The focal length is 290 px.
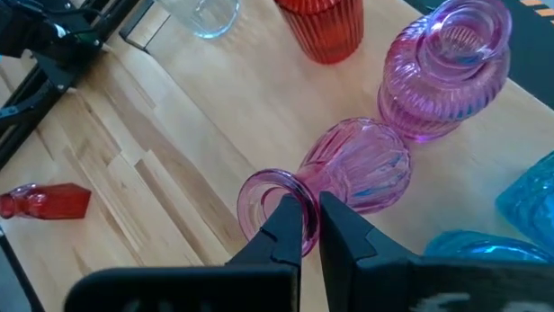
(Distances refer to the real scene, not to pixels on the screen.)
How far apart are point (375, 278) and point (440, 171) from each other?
208 millimetres

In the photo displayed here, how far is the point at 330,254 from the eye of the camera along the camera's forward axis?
77mm

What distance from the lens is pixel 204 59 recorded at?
299 mm

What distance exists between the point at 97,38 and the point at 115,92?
0.10 m

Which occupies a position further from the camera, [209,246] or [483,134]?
[209,246]

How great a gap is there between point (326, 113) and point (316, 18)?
9.3cm

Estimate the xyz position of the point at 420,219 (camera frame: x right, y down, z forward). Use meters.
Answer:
(0.114, 0.051, 0.229)

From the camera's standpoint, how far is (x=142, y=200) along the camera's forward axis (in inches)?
19.15

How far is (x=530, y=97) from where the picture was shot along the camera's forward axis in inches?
8.31

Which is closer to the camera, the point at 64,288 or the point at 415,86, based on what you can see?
the point at 415,86

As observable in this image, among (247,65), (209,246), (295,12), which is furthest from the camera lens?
(209,246)

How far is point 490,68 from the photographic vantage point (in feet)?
0.45

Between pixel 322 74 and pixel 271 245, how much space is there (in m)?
0.22

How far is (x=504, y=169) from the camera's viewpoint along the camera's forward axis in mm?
213

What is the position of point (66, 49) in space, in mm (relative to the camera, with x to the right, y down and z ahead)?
(-366, -186, 504)

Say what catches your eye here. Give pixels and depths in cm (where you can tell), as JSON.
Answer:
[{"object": "tall pink vase", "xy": [361, 169]}, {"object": "round pink vase", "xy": [446, 70], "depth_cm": 14.0}]

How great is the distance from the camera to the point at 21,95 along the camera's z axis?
0.57m

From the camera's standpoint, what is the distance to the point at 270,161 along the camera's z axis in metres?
0.27
